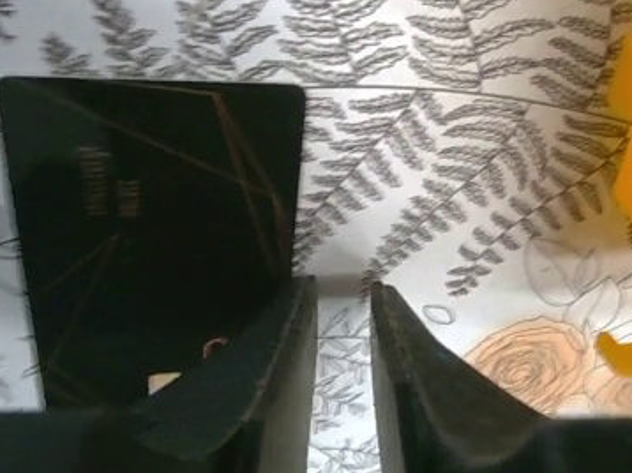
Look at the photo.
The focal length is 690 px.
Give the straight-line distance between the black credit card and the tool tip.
approx. 4.5 cm
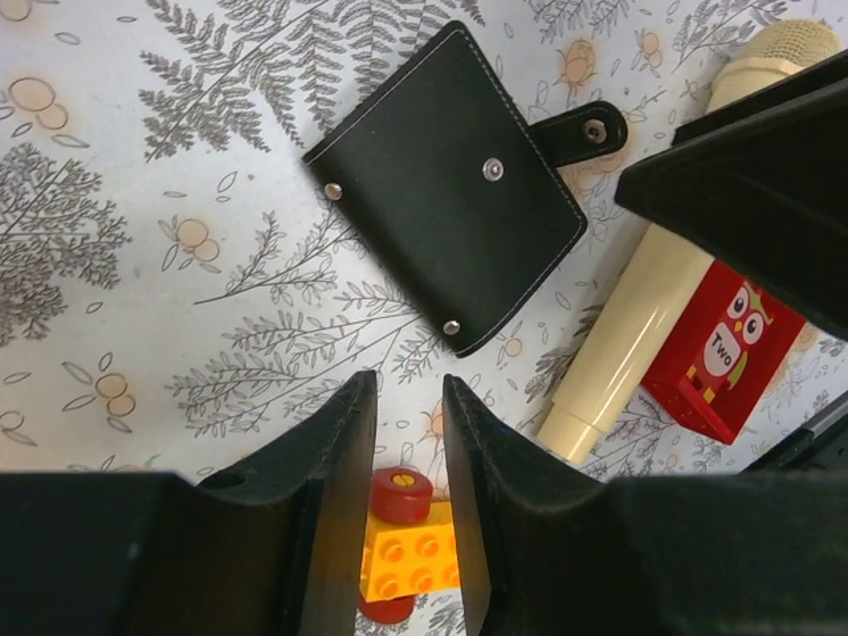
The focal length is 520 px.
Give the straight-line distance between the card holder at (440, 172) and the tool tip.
approx. 9.0 cm
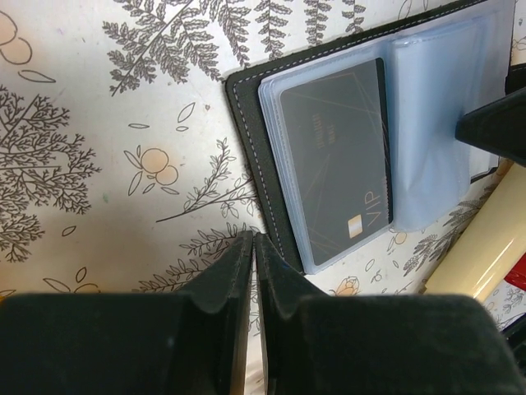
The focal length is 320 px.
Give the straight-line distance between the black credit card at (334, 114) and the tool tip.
approx. 6.6 cm
